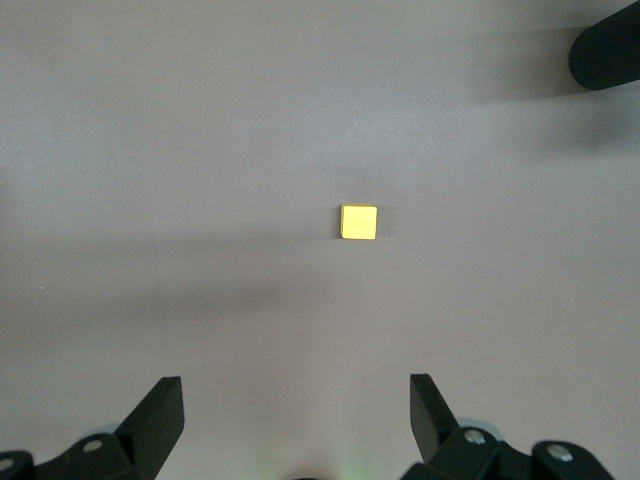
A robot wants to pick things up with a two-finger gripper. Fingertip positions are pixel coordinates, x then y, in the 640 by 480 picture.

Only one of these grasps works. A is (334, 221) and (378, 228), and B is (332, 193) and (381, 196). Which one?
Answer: A

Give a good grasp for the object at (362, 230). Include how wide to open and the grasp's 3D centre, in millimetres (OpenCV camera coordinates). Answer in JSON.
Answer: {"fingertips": [[334, 220], [379, 220]], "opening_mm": 72, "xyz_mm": [55, -34, 615]}

